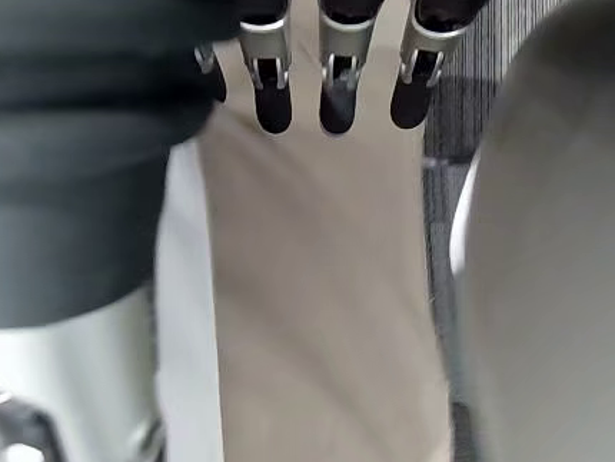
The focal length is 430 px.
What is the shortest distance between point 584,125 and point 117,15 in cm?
19.0

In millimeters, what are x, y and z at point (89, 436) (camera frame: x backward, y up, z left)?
(-69, -33, 35)

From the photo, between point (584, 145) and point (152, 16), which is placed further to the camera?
point (584, 145)

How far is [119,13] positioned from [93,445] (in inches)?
2.52

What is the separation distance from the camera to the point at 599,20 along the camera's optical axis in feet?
0.613

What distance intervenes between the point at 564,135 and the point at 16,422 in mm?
209

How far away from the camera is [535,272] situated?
196 mm

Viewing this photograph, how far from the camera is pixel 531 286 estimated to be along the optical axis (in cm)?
19.8

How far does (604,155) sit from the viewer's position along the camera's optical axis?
0.566ft

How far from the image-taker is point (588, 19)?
19.0 centimetres

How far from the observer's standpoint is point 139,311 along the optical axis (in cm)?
7.0

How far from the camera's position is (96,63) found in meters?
0.051

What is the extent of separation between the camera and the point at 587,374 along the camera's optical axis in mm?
177

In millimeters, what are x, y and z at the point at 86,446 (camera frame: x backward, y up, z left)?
(-69, -34, 35)

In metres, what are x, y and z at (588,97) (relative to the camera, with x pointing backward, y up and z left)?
(-0.179, 0.056, -0.117)

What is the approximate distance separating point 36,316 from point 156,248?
19 millimetres

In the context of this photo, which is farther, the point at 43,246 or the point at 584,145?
the point at 584,145

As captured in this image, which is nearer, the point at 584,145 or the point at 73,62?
the point at 73,62

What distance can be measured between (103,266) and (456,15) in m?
0.094

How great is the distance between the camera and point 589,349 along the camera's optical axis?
0.176 meters
